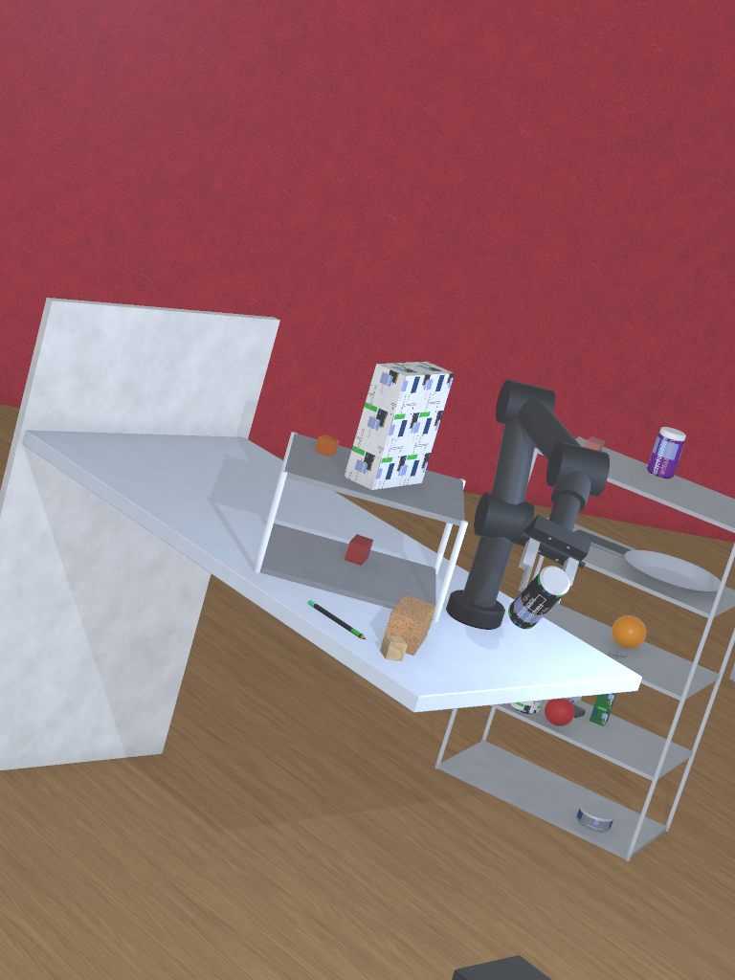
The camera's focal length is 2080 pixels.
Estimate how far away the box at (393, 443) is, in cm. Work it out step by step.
Physical span ≈ 23.3 cm
Opposite edges: (380, 488), (417, 362)
Apparent span = √((417 − 380)² + (488 − 362)²) = 131 px
Distance = focal length × physical span ÷ apparent span = 2080 × 23.3 ÷ 131 = 370.0 cm
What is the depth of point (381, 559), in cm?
388.5
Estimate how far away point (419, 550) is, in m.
4.039
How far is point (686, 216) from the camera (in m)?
7.393
